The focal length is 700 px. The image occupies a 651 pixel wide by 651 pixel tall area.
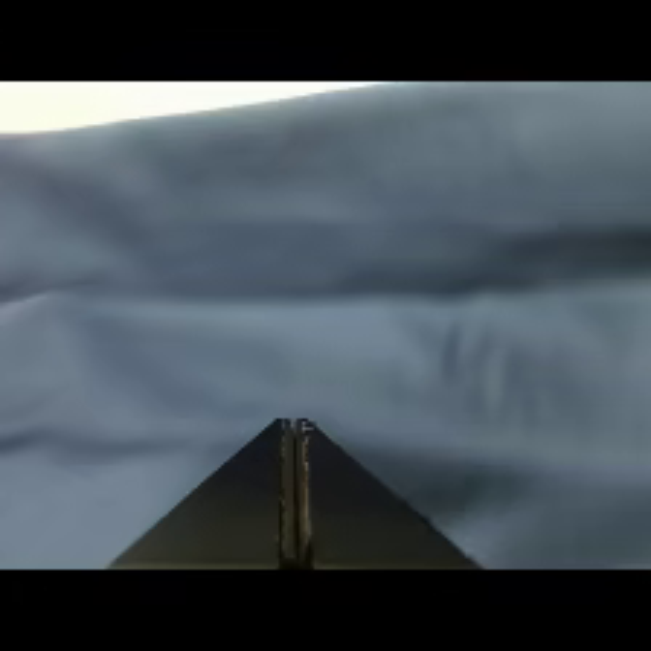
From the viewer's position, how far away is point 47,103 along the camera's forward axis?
22.2 cm

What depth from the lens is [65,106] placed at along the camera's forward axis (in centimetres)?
22.4
